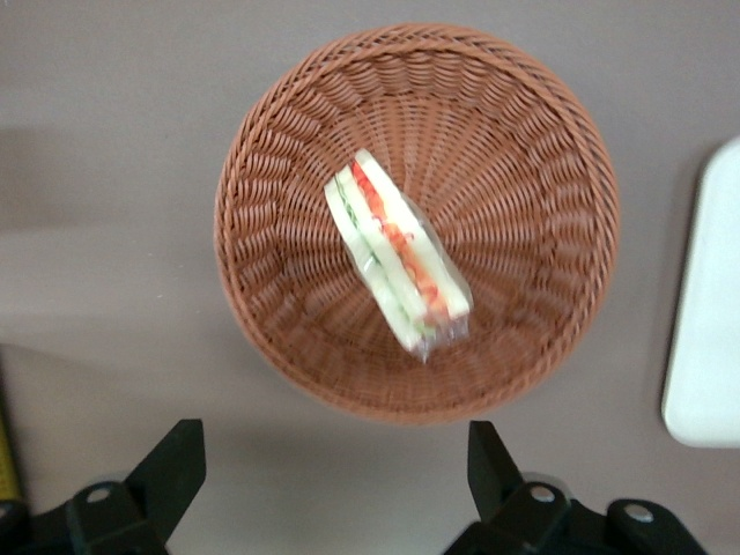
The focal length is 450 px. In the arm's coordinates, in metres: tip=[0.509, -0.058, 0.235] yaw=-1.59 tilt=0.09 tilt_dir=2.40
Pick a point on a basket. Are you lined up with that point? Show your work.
Basket: at (278, 150)
Where the gripper would land: (374, 281)
Offset right in the picture ≈ -0.068 m
Offset up in the picture ≈ 0.109 m
Picture right, in the arm's axes = (cos(yaw), sin(yaw)) = (cos(-1.59), sin(-1.59)) = (-0.019, -1.000)
Picture up, in the arm's axes = (-sin(yaw), cos(yaw)) = (1.000, -0.019)
Move = offset right × picture right + offset up × picture up = -0.068 × (-0.019, -1.000) + 0.109 × (1.000, -0.019) = (0.110, 0.066) m
Goal = tip + move = (0.509, -0.058) + (0.110, 0.066) = (0.619, 0.008) m
Distance to move = √(0.110² + 0.066²) = 0.128 m
Lined up (within 0.02 m)? 0.128 ≥ 0.02, so no
